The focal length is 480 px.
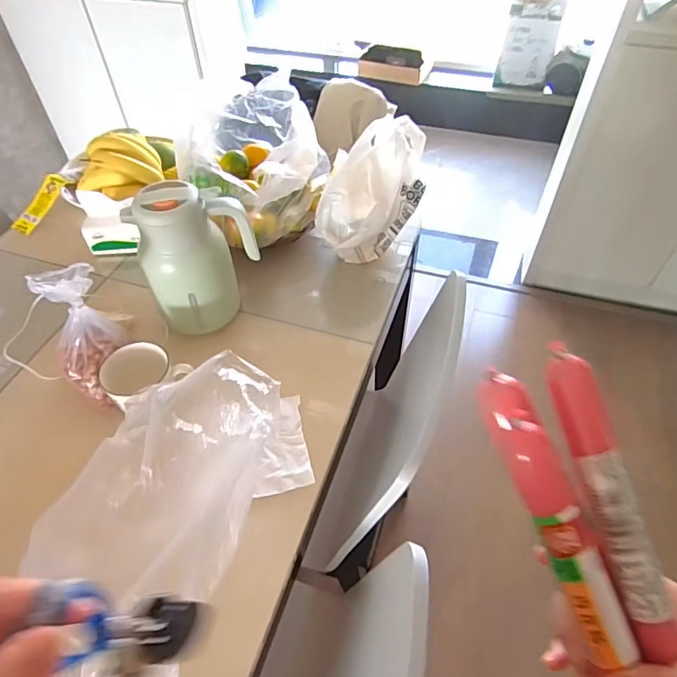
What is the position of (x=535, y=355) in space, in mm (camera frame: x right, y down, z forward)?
(779, 65, 1914)

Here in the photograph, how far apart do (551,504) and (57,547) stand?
515mm

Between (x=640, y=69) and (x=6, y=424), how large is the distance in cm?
171.9

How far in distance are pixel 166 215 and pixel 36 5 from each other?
1.72 meters

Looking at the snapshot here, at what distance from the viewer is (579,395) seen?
0.792ft

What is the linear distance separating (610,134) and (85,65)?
188.2cm

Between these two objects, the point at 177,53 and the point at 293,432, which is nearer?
the point at 293,432

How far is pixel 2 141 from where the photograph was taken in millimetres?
1944

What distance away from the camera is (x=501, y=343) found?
1.96 meters

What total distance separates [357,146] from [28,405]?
2.299 feet

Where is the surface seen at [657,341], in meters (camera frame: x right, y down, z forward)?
(1.156, 0.011, 1.757)

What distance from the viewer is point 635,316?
1.81 m

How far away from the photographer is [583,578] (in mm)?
220

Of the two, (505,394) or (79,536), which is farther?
(79,536)

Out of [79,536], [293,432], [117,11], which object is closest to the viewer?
[79,536]

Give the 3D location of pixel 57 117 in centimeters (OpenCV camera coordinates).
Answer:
(-121.2, -95.2, 208.7)

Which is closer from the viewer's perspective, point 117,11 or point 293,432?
point 293,432

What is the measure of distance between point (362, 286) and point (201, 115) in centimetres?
127.3

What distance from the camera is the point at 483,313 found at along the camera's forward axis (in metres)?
1.92

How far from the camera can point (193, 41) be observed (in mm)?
1648

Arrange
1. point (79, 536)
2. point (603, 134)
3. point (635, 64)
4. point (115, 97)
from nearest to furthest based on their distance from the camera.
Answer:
point (79, 536), point (635, 64), point (603, 134), point (115, 97)

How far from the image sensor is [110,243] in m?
0.94

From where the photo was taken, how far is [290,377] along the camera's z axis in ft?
2.77
